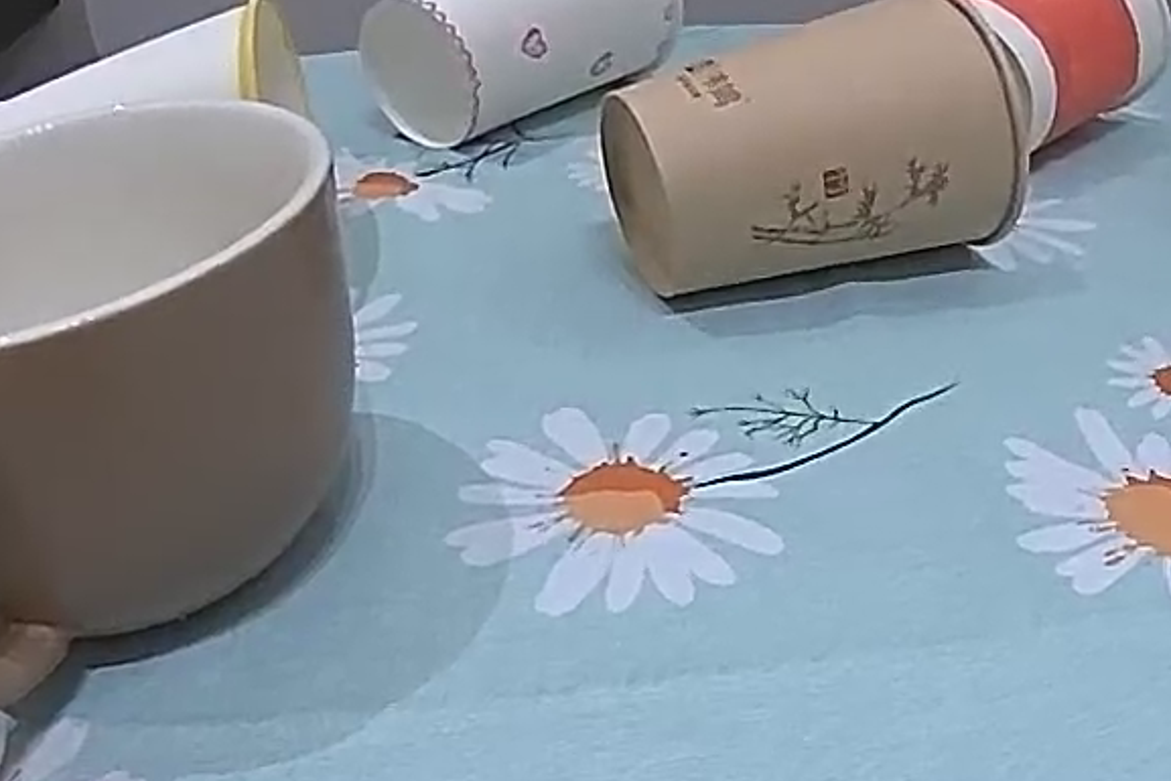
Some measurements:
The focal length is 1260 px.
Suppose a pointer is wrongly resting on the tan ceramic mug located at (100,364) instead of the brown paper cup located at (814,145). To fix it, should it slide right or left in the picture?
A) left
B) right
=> B)
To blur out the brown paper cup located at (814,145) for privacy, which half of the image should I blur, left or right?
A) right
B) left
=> A)
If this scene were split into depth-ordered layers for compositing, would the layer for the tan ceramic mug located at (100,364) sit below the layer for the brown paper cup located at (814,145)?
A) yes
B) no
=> B)
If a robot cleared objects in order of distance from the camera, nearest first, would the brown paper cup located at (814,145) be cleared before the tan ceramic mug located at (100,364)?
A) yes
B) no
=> B)
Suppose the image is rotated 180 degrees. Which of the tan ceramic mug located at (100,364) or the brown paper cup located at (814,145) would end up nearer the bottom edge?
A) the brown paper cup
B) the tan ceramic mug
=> A)
